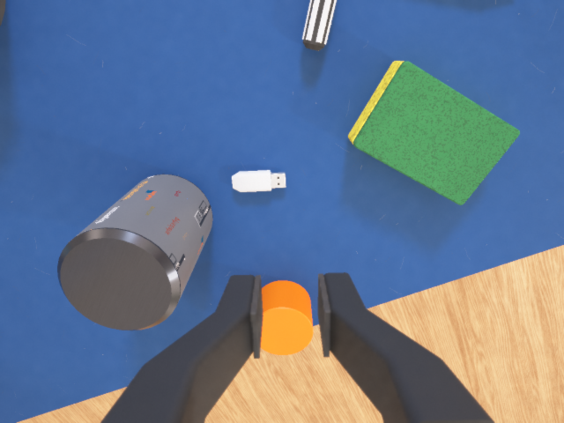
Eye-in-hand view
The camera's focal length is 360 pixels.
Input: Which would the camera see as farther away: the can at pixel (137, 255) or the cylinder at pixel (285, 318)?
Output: The cylinder.
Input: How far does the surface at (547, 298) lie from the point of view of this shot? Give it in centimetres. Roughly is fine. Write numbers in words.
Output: One hundred twenty-nine centimetres.
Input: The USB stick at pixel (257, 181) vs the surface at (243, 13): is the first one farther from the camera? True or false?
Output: True.
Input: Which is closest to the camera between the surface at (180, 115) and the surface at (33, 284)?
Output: The surface at (180, 115).
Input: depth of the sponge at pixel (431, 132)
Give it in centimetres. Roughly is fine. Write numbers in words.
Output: Twenty-five centimetres.
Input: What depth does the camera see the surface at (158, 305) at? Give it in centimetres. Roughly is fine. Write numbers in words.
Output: Twenty-two centimetres.
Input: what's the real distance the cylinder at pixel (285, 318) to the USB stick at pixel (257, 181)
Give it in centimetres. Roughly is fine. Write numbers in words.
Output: Twelve centimetres.
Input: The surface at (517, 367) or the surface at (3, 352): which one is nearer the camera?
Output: The surface at (3, 352).
